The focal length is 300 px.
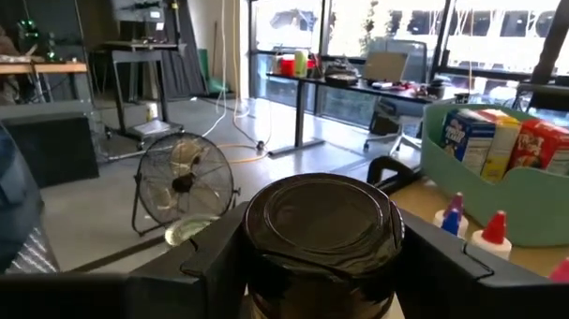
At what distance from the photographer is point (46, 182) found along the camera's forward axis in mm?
2246

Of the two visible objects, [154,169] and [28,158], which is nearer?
[154,169]

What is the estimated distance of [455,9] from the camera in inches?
116.39

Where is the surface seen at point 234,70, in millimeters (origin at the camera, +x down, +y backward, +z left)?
(-1377, -4721, 769)

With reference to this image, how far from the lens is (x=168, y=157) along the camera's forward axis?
5.406ft

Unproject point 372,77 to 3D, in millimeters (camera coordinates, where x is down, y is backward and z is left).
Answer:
(-651, -2393, -697)

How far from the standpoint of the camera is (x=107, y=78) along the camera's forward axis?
3.309m

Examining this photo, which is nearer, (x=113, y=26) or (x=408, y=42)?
(x=113, y=26)

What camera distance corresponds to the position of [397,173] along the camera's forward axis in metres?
0.560

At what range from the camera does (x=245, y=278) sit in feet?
0.291

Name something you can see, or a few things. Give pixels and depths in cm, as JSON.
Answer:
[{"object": "dark lid", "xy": [323, 219], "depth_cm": 8.7}]

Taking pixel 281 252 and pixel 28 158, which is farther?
pixel 28 158

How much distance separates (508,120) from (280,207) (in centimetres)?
52.1

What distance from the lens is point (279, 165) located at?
281.7cm

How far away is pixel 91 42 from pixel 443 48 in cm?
339.5

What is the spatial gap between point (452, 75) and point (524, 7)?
75.1cm

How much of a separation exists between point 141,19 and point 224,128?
4.689 feet

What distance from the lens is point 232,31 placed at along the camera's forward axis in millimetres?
4552
